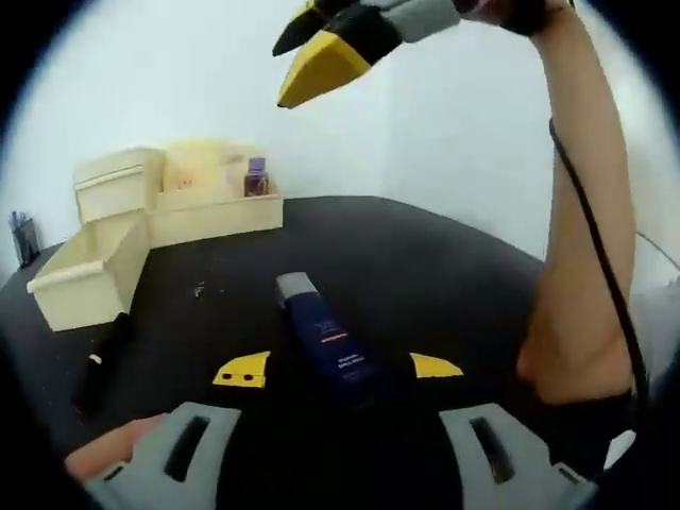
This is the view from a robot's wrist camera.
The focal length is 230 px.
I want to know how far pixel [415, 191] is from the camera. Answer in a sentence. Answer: The camera is 585 mm from pixel [415, 191].
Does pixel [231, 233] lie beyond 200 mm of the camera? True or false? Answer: true
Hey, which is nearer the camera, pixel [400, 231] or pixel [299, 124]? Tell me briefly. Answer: Going with pixel [400, 231].
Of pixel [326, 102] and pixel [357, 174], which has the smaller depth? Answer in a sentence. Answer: Pixel [326, 102] is closer.
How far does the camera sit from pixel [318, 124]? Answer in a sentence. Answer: The depth is 493 mm.
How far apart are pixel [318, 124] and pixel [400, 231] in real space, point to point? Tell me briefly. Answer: About 345 mm, straight-line.
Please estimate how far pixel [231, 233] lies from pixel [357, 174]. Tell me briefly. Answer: ~429 mm
